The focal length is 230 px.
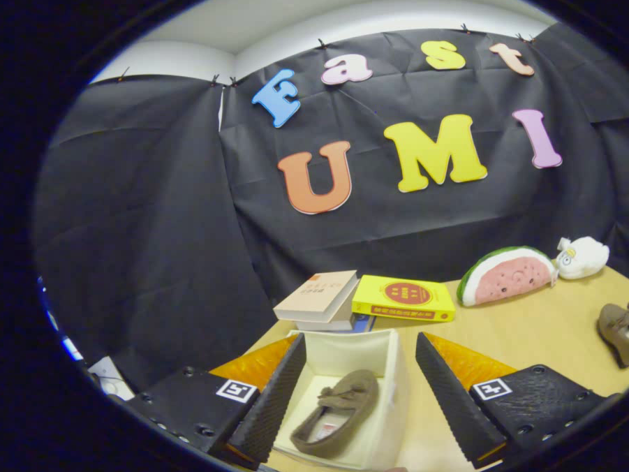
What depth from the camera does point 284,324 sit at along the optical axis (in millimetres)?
681

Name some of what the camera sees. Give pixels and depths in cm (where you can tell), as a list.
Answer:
- small white plush (583, 256)
- yellow book (404, 297): 52.9 cm
- white fabric storage box (383, 359)
- watermelon-slice plush (507, 276): 40.8 cm

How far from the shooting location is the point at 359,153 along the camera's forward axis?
0.834 metres

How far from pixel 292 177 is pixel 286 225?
247 millimetres

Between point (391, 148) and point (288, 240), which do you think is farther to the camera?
point (288, 240)

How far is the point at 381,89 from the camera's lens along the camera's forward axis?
2.335ft

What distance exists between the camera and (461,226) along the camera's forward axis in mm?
705

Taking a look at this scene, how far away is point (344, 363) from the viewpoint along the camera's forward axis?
1.099ft

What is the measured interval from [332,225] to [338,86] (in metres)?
0.726

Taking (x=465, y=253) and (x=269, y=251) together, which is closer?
(x=465, y=253)

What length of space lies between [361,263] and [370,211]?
0.246 m

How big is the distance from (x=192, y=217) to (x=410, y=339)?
95.9 cm

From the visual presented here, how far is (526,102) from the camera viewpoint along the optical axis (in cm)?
43.0

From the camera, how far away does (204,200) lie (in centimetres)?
93.7

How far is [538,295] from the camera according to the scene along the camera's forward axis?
0.365 metres

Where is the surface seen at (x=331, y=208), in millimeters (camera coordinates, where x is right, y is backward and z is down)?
(67, -924, -130)

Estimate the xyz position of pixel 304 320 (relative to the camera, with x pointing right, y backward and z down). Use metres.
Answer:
(-0.037, -0.542, 0.248)

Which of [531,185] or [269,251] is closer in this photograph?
[531,185]
